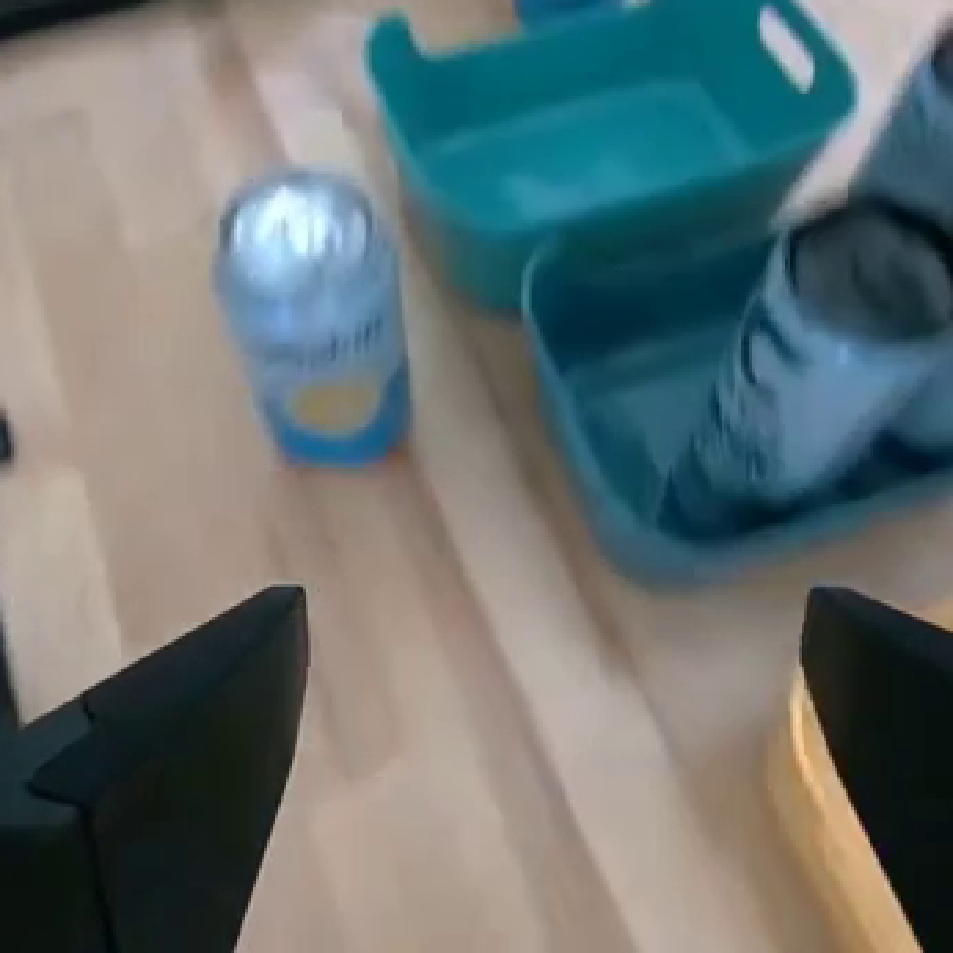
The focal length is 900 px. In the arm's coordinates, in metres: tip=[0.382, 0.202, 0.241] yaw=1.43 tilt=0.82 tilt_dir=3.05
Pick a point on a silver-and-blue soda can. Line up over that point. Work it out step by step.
Silver-and-blue soda can: pixel (315, 312)
Going straight down, the gripper lands at: (539, 810)
Offset right in the image ≈ -0.074 m
Offset up in the image ≈ 0.151 m
Image right, in the arm's axes = (cos(yaw), sin(yaw)) = (cos(1.43), sin(1.43)) = (0.140, 0.990)
Image up, in the arm's axes = (-sin(yaw), cos(yaw)) = (-0.990, 0.140)
Move = offset right × image right + offset up × image up = -0.074 × (0.140, 0.990) + 0.151 × (-0.990, 0.140) = (-0.160, -0.052) m
Goal = tip + move = (0.382, 0.202) + (-0.160, -0.052) = (0.222, 0.150) m
Distance to move = √((-0.160)² + (-0.052)²) = 0.168 m
Lined up to begin with (within 0.02 m)? 0.168 ≥ 0.02, so no
